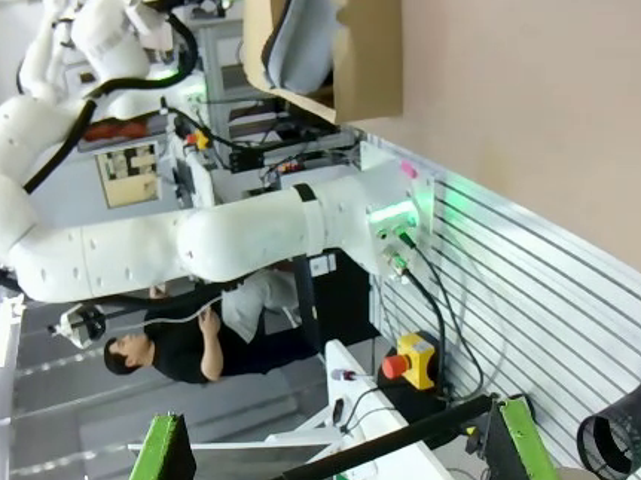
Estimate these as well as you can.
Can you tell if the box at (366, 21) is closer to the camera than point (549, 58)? No
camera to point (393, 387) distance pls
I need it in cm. ~96.8cm
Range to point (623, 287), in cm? ~52.7cm
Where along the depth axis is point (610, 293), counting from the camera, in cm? ~54.8cm
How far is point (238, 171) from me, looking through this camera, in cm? ~232.7cm
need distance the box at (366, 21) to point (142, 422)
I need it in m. ~3.827m
